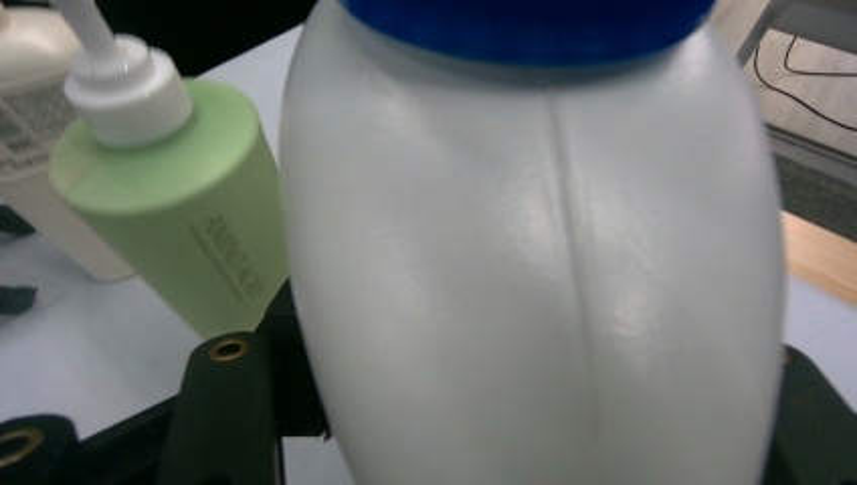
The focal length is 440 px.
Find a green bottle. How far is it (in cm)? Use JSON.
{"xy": [164, 176], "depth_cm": 15.6}
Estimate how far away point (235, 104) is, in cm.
18.2
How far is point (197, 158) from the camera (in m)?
0.161
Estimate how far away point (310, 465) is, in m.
0.266
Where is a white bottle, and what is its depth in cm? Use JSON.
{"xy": [39, 45], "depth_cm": 23.8}
